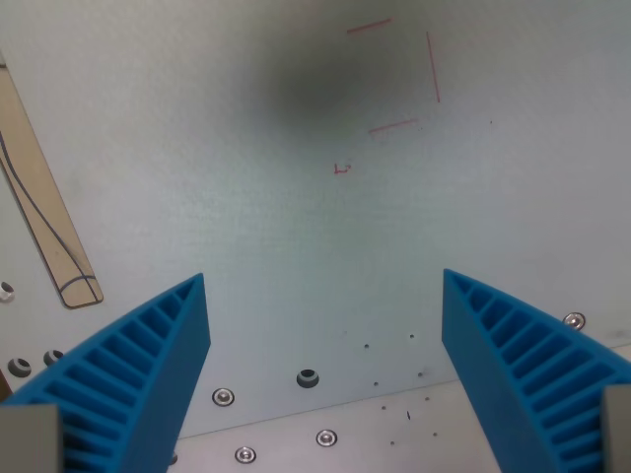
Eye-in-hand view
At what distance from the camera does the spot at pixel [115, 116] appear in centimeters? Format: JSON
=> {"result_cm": 37.3}
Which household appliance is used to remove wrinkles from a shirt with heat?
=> An iron is used to remove wrinkles from a shirt.
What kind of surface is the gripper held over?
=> A pale grey tabletop
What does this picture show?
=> A robot gripper's two blue ribbed fingers reach over a pale, mostly bare surface with a tan strip at the left, some red marks and several holes and bolts.
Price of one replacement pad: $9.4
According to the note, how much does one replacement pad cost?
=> One replacement pad costs $9.4.
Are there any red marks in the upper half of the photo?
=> Yes, there are a few thin red marks there.
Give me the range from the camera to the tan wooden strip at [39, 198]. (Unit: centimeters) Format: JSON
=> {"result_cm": 39.1}
